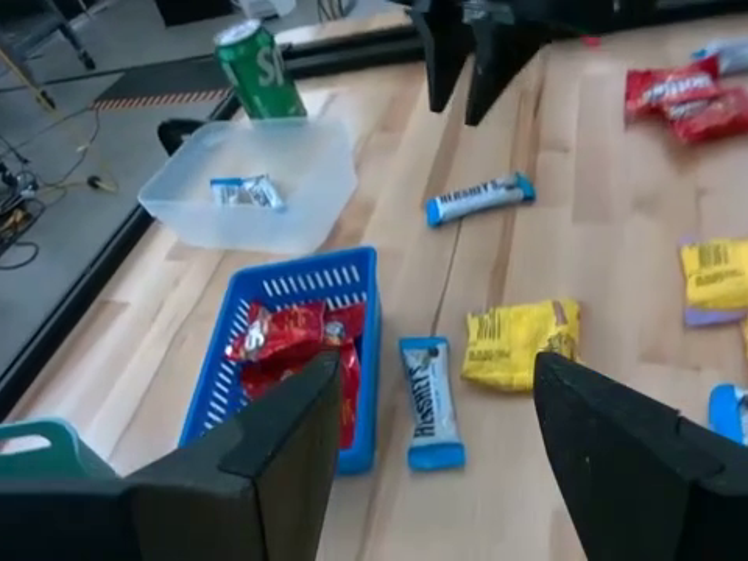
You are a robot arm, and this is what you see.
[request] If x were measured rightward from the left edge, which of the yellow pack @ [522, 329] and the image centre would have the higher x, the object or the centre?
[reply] The object.
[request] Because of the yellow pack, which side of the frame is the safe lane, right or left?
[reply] Left.
